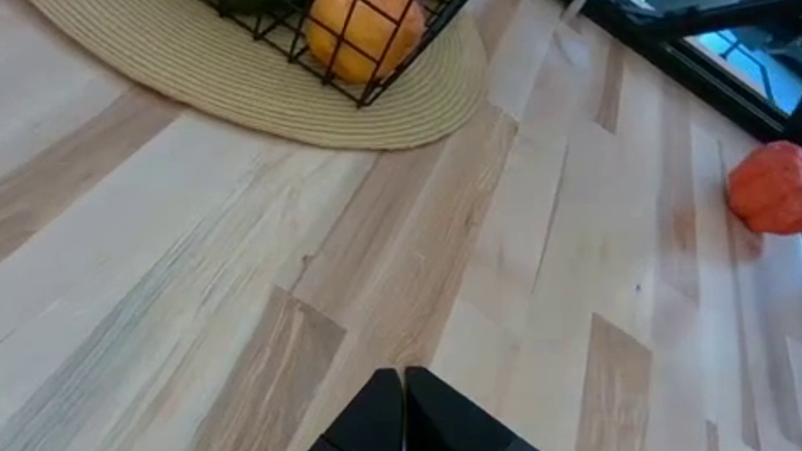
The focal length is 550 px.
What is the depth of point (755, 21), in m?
0.561
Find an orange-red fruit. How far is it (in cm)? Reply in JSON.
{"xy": [779, 189], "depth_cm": 47.9}
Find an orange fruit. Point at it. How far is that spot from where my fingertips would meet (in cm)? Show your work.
Where the fingertips would meet: pixel (400, 393), depth ≈ 11.0 cm
Orange fruit: pixel (368, 34), depth ≈ 32.0 cm
Forward = object depth − fingertip depth = 32.0 − 11.0 = 21.0 cm
Right of the fingertips ≈ 0.1 cm
Down from the fingertips ≈ -17.3 cm
Straight-line distance = √(forward² + right² + down²) = √(21.0² + 0.1² + (-17.3)²) = 27.2 cm
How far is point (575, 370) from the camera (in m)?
0.311
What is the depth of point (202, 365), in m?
0.223
